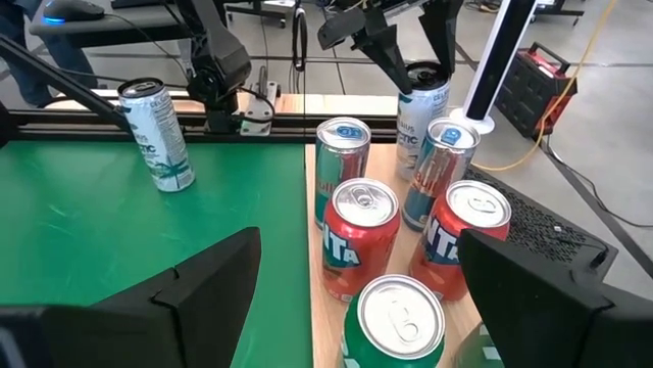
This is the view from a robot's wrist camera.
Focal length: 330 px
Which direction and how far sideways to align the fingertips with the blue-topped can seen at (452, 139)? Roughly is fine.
11cm right, roughly.
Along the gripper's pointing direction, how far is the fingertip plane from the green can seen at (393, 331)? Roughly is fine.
6cm forward.
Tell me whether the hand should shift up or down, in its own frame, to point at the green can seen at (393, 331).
Move the gripper down.
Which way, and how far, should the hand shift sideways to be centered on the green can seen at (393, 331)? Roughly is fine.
Just about 3cm right.
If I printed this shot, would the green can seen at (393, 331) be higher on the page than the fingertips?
No.
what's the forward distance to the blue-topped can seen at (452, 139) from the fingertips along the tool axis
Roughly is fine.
22cm ahead.
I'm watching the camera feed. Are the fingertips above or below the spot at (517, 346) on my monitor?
The fingertips appear above the spot at (517, 346) in the photo.
